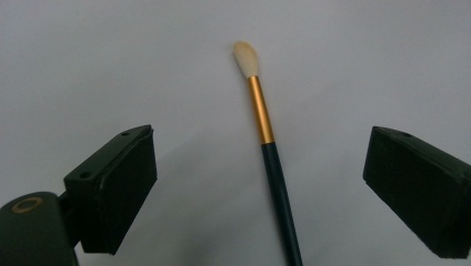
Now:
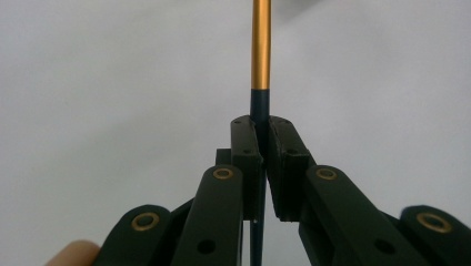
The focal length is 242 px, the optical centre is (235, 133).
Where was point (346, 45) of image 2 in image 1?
out of view
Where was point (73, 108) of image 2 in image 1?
[30, 59]
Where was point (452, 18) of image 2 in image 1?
out of view
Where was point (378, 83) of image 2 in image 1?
[435, 35]
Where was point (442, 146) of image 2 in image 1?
out of view
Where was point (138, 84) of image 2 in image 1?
[114, 31]
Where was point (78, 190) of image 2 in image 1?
[33, 165]
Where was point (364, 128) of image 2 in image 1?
[415, 93]
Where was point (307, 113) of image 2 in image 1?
[337, 73]
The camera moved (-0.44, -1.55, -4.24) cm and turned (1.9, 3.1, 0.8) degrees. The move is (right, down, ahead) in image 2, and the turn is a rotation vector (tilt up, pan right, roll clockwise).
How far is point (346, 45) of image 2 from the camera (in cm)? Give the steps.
Match in image 1: out of view, so can't triangulate
Depth ≈ 19.7 cm
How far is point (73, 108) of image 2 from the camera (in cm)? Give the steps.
Match in image 1: (30, 59)
Lens distortion: small
Corrected for the turn = (30, 59) rotated by (-1.9, -3.1, -0.8) degrees = (8, 67)
Parallax in x = 8 − 73 = -65 px
Pixels from centre = 8 − 235 = -227 px
Depth = (focal length × move right − pixels from centre × move ahead) ÷ parallax = (242 × (-0.44) − (-227) × (-4.24)) ÷ (-65) = (-106.48 − 962.48) ÷ (-65) = -1068.96 ÷ (-65) = 16.4 cm
